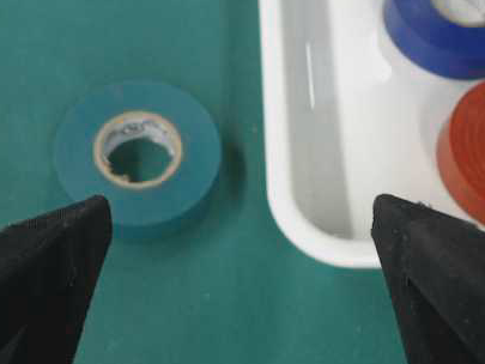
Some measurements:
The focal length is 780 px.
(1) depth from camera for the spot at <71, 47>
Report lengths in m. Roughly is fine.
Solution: It's about 0.37 metres away.
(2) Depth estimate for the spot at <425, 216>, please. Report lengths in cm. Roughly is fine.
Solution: It's 13 centimetres away.
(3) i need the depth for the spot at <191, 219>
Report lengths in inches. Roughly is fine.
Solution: 13 inches, roughly.
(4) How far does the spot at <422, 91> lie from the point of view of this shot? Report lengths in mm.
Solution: Somewhere near 377 millimetres.
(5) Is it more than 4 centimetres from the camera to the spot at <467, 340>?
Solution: yes
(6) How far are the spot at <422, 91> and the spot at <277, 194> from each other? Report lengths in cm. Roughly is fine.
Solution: Around 12 centimetres, point to point.
